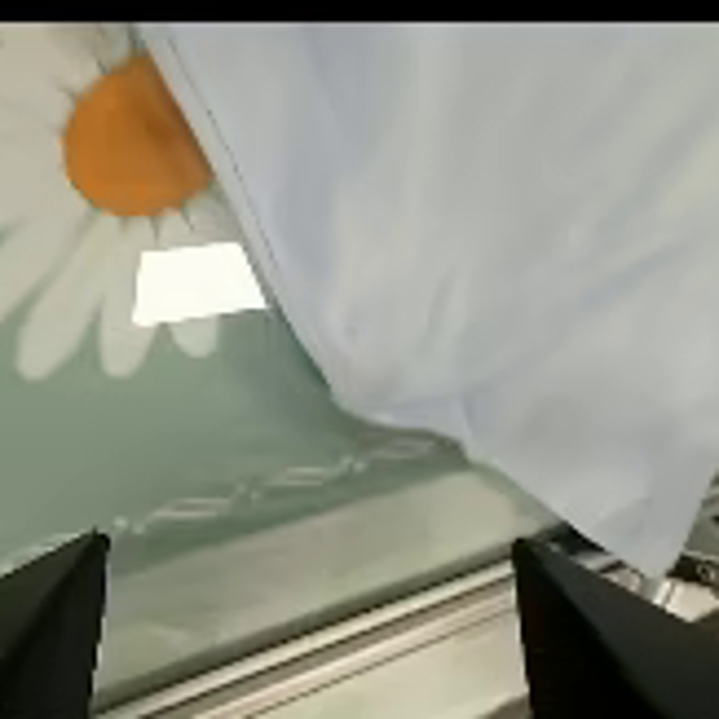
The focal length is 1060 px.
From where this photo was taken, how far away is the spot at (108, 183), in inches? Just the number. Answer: 8.7
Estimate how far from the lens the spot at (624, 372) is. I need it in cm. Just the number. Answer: 36.6
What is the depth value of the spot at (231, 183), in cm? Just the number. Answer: 23.8
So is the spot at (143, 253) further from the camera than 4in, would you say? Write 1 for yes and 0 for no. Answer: 1
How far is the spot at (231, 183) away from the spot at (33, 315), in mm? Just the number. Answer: 52
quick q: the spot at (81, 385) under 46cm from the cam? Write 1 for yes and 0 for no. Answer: 1
